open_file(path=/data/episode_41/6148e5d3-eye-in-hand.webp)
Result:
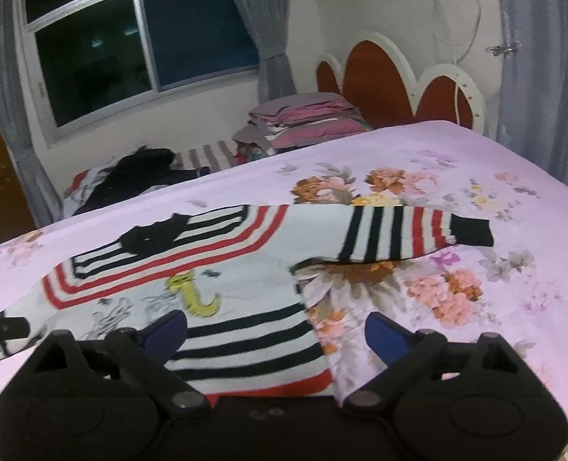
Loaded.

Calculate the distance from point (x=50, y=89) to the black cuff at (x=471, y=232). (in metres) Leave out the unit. 2.41
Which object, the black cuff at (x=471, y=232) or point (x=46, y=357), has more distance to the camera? black cuff at (x=471, y=232)
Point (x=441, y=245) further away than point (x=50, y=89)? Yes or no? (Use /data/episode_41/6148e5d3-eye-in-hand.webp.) No.
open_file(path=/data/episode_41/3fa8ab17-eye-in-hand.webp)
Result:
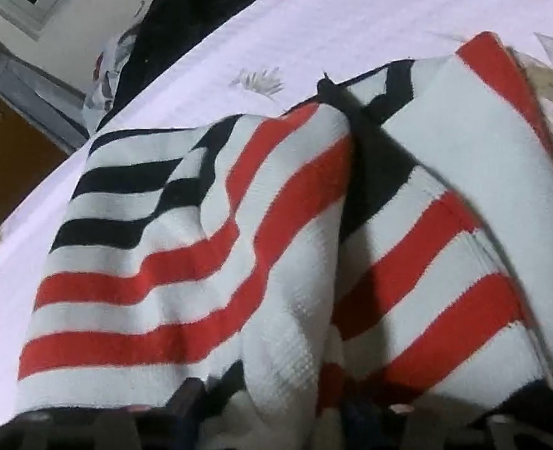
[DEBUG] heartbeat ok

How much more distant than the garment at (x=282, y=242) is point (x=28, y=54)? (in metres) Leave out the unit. 1.58
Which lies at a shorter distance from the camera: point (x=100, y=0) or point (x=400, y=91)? point (x=400, y=91)
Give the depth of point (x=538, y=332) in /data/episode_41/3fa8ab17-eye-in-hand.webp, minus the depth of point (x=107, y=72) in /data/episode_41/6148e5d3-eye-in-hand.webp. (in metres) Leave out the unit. -1.45
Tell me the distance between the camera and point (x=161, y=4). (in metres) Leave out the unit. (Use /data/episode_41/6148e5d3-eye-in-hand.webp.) 1.46
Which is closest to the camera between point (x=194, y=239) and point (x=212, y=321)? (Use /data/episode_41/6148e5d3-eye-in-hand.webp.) point (x=212, y=321)
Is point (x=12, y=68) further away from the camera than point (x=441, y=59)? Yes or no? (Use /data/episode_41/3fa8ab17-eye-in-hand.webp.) Yes.
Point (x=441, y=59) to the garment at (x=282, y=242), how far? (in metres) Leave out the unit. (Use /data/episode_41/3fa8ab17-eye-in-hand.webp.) 0.14
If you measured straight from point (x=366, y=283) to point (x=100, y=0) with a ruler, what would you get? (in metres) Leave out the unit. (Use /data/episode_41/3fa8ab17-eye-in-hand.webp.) 1.86
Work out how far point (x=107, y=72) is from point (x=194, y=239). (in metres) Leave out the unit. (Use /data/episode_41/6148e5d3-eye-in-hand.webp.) 1.85
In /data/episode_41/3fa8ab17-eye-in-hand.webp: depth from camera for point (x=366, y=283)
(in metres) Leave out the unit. 0.16
